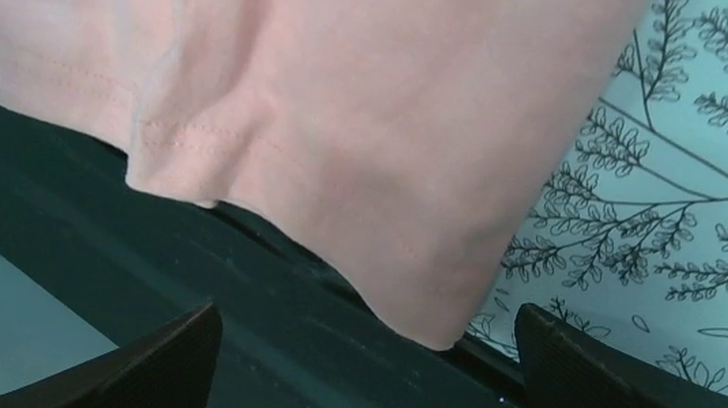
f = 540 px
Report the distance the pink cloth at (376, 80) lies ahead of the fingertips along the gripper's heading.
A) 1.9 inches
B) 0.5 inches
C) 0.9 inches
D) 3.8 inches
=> A) 1.9 inches
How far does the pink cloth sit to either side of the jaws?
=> 0.1 inches to the right
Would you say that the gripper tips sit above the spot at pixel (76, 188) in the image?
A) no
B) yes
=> A) no
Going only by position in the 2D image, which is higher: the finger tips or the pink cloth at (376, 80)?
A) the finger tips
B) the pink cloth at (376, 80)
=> B) the pink cloth at (376, 80)
